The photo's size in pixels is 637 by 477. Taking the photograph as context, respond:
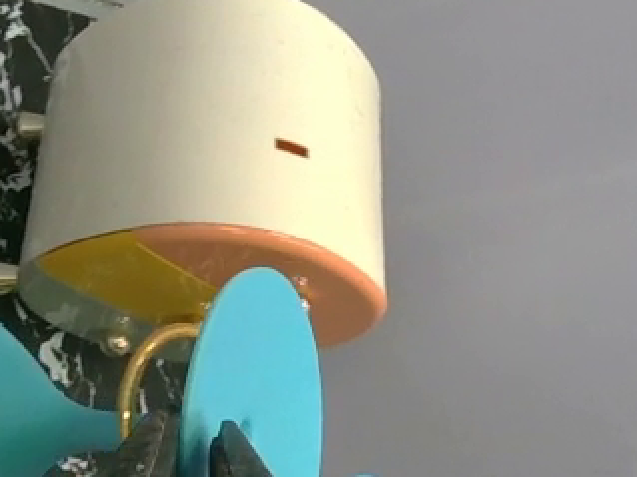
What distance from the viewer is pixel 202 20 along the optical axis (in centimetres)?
47.5

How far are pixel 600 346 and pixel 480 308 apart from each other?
10.1cm

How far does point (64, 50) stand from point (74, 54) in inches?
0.80

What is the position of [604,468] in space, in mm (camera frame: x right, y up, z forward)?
(229, -187, 652)

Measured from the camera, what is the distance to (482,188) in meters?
0.710

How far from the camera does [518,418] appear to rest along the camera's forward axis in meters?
0.689

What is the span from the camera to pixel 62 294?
48.9 cm

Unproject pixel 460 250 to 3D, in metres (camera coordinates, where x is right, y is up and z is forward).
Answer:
(0.122, -0.012, 0.718)

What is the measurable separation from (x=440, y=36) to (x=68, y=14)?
325 mm

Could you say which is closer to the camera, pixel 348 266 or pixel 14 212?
pixel 348 266

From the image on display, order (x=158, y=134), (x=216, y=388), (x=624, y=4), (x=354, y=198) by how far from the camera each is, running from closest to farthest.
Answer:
1. (x=216, y=388)
2. (x=158, y=134)
3. (x=354, y=198)
4. (x=624, y=4)

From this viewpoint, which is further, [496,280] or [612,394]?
[496,280]

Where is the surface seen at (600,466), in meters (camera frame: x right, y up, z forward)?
(0.226, -0.186, 0.654)

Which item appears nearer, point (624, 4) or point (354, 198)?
point (354, 198)

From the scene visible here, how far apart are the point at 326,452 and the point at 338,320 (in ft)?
1.016

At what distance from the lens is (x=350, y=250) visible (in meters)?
0.466

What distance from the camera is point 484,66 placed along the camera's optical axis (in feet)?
2.347

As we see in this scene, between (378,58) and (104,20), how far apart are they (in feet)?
1.064

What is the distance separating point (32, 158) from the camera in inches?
23.30

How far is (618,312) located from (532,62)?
21.5cm

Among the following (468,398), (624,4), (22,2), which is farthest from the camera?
(468,398)

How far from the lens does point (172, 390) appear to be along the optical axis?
682mm

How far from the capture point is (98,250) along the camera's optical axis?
0.437 meters
